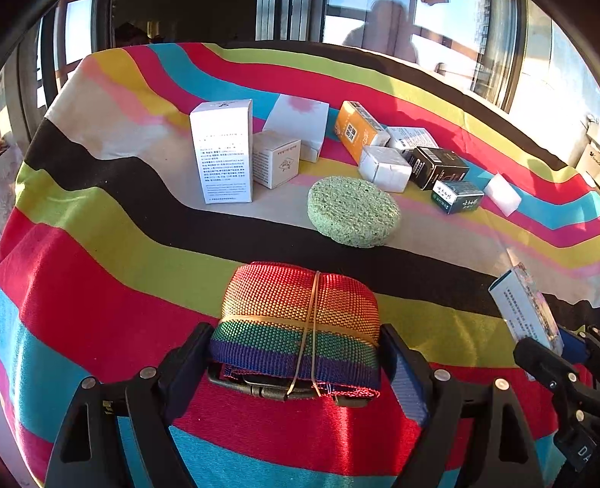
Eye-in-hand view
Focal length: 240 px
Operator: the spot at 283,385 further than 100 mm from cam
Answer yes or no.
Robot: no
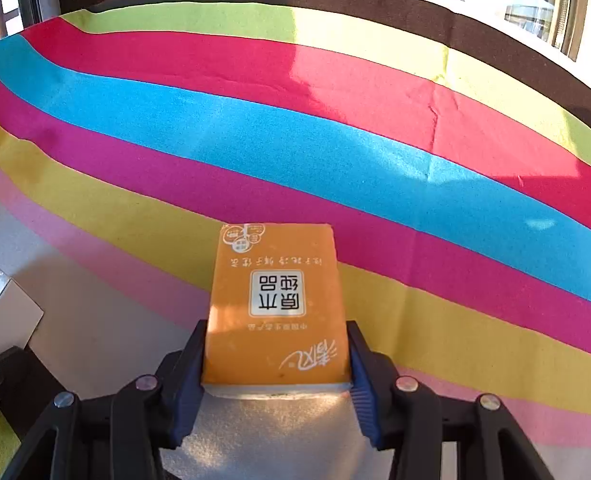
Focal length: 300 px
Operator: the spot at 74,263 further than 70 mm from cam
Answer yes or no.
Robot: yes
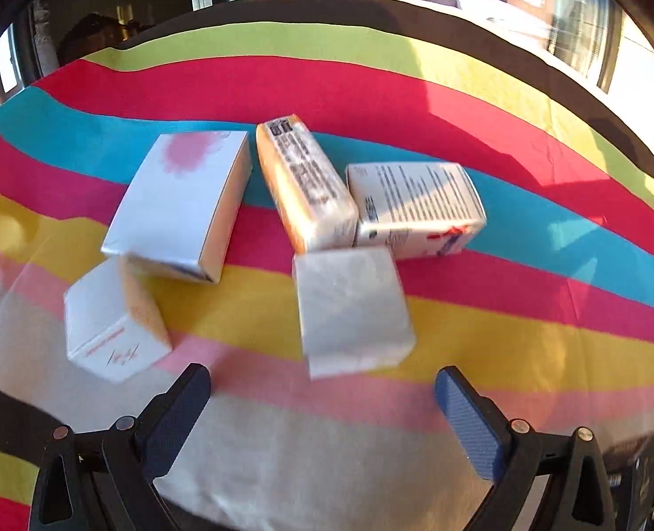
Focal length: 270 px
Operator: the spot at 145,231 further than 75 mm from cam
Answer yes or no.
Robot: yes
